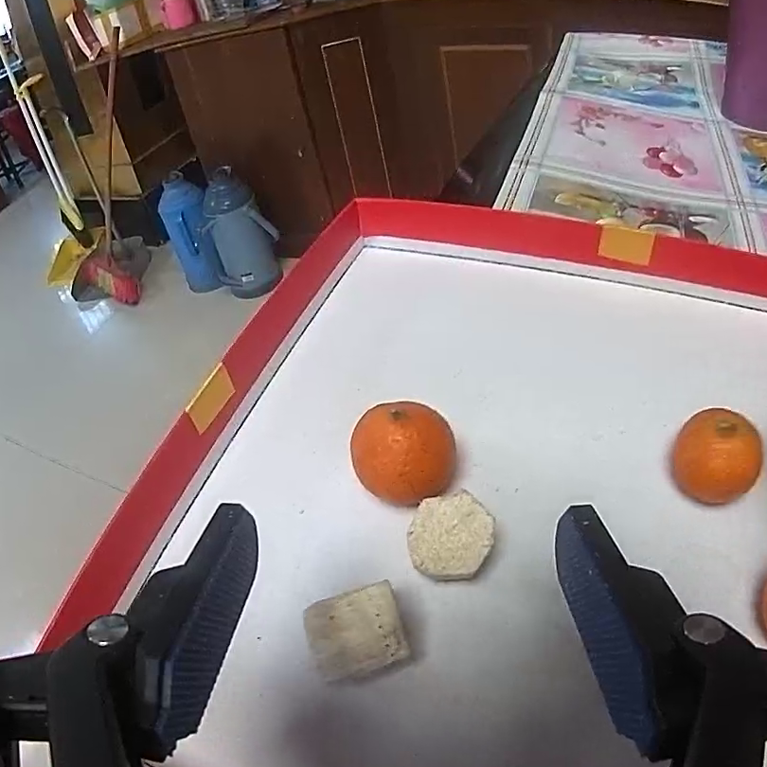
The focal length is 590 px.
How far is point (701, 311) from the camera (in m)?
0.245
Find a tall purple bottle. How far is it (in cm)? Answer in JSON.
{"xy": [762, 90], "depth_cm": 38.0}
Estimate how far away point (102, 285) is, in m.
1.799
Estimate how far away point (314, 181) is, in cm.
153.4
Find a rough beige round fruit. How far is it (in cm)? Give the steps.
Location: (452, 534)
Edge pixels: (408, 535), (493, 535)
Apparent size = 493 - 408 = 85 px
Physical size ≈ 2.5 cm
Distance = focal length × physical size / apparent size = 590 × 2.5 / 85 = 17.4 cm
